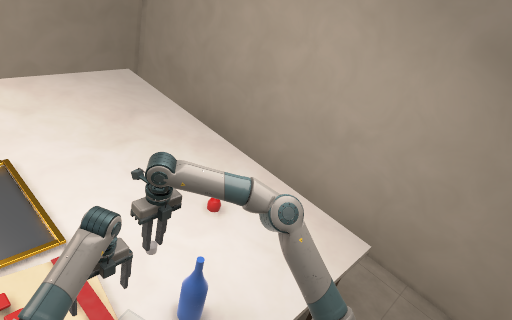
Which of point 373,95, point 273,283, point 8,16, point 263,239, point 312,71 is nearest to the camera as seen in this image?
point 273,283

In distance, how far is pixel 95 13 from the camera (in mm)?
4153

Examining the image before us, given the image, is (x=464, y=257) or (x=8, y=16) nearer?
(x=464, y=257)

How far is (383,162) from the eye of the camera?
2.883 m

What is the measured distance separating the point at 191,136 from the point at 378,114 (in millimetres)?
1440

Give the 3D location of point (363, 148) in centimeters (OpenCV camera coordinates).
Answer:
(87.6, -9.4, 297.0)

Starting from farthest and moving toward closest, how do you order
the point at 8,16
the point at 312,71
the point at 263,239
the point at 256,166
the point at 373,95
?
1. the point at 8,16
2. the point at 312,71
3. the point at 373,95
4. the point at 256,166
5. the point at 263,239

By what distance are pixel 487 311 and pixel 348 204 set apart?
4.093ft

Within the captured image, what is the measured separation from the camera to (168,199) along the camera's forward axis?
94.4cm

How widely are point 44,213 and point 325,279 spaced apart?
1426 mm

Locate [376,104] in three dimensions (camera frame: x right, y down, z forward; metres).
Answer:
(0.927, -0.427, 2.803)

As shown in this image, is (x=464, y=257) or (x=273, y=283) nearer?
(x=273, y=283)

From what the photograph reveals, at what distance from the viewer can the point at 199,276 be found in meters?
1.369

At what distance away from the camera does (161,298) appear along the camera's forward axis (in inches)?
60.73

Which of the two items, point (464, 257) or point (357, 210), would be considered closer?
point (464, 257)

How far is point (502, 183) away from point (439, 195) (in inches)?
15.95

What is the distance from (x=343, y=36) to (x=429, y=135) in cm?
99.6

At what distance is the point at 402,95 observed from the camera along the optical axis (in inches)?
104.51

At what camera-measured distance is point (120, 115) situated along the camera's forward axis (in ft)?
8.918

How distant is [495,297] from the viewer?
8.431 ft

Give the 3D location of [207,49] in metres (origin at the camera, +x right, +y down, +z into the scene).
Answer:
(-0.521, -1.188, 3.917)

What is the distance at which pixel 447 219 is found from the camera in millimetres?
2659

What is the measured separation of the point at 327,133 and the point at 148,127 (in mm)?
1493
